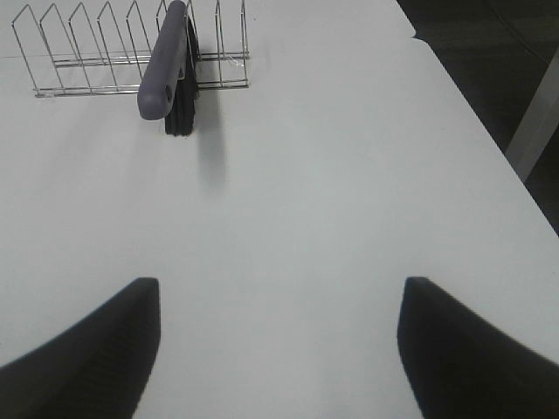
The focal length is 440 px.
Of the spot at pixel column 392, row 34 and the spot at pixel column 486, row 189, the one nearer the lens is the spot at pixel column 486, row 189.
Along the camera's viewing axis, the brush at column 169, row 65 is 446 mm out.
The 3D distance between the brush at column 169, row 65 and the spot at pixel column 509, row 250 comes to 385 mm.
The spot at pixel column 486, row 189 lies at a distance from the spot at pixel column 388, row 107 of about 177 mm.
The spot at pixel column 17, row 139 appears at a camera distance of 555 mm.
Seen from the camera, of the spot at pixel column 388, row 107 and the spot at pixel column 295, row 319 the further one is the spot at pixel column 388, row 107.
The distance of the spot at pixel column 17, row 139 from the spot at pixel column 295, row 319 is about 425 mm.
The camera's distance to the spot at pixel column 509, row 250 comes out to 431 mm.
